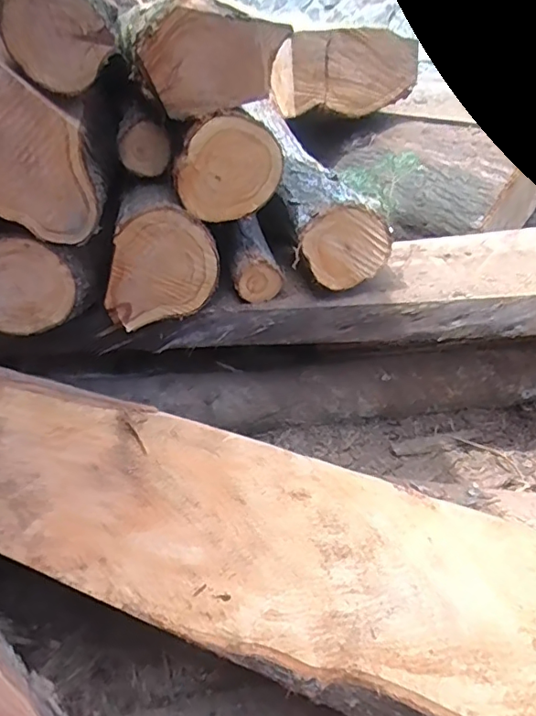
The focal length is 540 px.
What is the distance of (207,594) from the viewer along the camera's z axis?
718 millimetres

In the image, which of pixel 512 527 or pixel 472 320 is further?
pixel 472 320

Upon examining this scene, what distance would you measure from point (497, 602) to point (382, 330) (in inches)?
23.80

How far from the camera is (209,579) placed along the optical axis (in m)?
0.72

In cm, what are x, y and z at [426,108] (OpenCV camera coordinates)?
(63.9, -100.3, 217.8)

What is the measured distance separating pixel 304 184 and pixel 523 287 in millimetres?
515

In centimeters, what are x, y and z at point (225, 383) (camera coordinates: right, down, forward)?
(-11.1, 6.6, 140.9)

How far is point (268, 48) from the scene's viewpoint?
106.7 centimetres

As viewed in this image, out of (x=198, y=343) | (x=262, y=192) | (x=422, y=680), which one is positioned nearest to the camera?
(x=422, y=680)

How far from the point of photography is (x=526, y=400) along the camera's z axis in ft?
4.54

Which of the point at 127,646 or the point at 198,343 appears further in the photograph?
the point at 198,343

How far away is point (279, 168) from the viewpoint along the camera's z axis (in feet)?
3.63

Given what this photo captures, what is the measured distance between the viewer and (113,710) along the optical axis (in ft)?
2.90

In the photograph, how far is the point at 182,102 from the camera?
105.5 cm

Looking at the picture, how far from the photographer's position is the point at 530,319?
41.97 inches

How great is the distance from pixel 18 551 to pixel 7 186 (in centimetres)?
64.8

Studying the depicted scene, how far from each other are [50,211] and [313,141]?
1.03 meters

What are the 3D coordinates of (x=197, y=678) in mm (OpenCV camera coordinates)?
(-121, 548, 924)

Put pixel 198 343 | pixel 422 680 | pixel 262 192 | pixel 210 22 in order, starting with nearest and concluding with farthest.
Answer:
pixel 422 680
pixel 210 22
pixel 262 192
pixel 198 343

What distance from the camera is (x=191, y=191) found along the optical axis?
1.08 meters

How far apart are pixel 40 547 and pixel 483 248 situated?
42.78 inches

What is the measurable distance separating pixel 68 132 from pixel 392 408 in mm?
973

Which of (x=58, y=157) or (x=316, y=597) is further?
(x=58, y=157)
